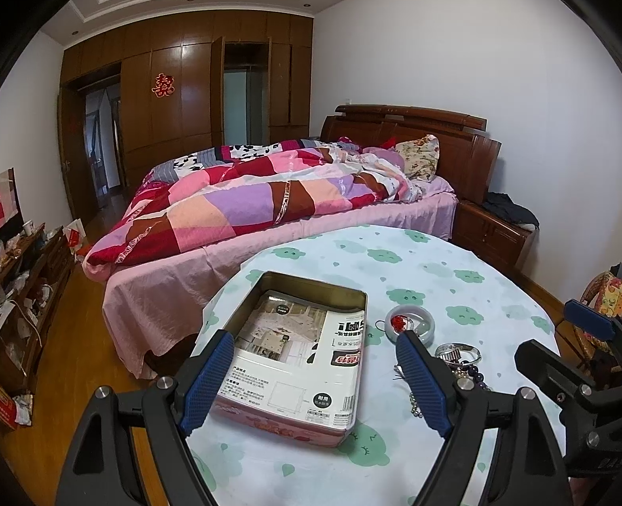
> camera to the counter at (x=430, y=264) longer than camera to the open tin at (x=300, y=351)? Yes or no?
yes
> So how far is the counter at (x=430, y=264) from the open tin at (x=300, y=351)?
32.6 cm
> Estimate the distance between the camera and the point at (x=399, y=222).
115.6 cm
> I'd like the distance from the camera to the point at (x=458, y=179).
142.3 cm
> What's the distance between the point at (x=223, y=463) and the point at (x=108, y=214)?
388.0 cm
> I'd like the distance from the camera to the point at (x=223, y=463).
14.6 cm
